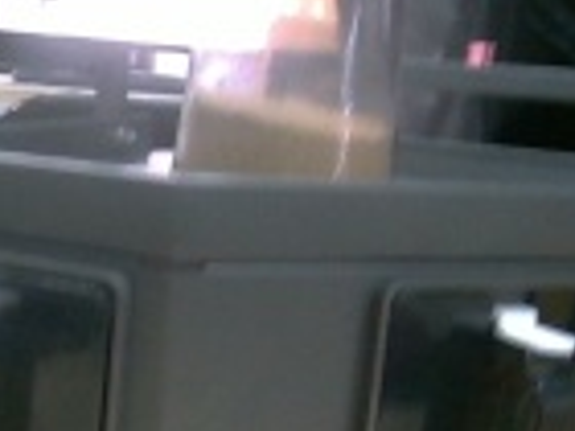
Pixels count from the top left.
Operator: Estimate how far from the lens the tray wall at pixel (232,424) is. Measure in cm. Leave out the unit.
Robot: 21.9
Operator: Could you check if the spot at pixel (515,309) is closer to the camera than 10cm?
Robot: no
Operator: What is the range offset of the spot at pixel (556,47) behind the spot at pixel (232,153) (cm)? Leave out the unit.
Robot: 145.8
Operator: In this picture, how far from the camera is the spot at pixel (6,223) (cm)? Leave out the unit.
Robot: 21.2
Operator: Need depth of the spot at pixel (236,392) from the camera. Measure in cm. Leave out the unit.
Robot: 21.8
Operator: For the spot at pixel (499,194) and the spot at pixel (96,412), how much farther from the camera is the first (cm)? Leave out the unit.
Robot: 3.9
